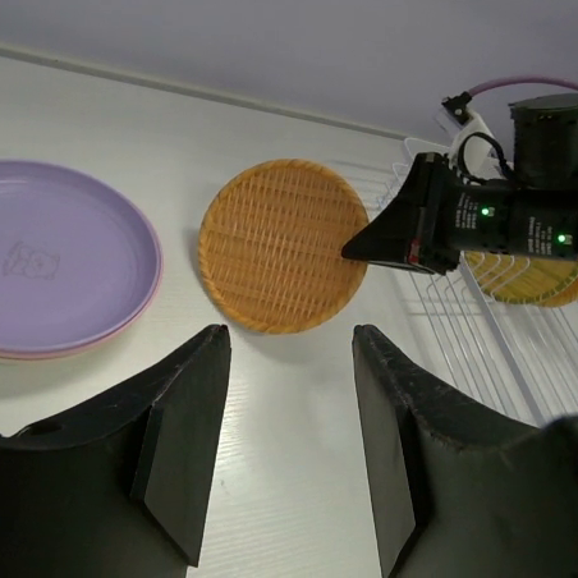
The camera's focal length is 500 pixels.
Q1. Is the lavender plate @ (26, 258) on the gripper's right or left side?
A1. I'd say left.

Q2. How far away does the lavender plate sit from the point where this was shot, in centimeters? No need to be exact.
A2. I'd estimate 41 centimeters.

